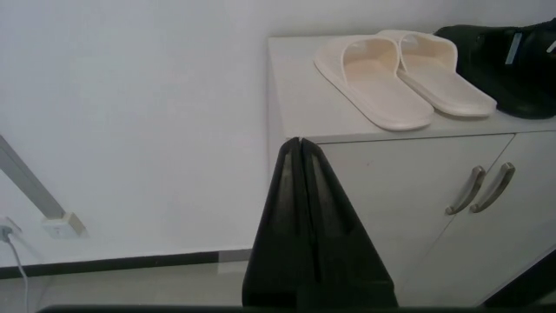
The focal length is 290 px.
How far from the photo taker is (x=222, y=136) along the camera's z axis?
25.62 inches

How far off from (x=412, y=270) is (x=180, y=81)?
1.963 ft

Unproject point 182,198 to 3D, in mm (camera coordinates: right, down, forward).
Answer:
(-248, 104, 766)

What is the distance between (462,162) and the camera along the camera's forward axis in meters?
0.355

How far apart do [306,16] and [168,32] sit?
0.249 meters

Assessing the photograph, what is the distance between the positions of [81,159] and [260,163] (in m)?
0.414

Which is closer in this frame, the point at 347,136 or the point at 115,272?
the point at 347,136

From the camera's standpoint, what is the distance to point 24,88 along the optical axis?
0.539 meters

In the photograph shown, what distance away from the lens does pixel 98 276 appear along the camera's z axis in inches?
36.96

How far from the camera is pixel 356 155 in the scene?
32.5 centimetres

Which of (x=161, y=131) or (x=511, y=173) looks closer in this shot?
(x=511, y=173)

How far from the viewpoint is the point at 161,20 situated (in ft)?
1.607

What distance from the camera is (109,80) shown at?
0.544 meters

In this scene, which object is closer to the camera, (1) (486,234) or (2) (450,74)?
(2) (450,74)

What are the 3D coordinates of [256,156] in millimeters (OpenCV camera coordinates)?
(-44, -7, 695)

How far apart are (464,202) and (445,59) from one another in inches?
7.85

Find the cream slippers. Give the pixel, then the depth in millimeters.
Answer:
(392, 78), 352 millimeters

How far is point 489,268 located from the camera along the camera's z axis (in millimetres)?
588

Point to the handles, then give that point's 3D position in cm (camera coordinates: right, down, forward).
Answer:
(476, 184), at (26.4, 3.2, 36.6)
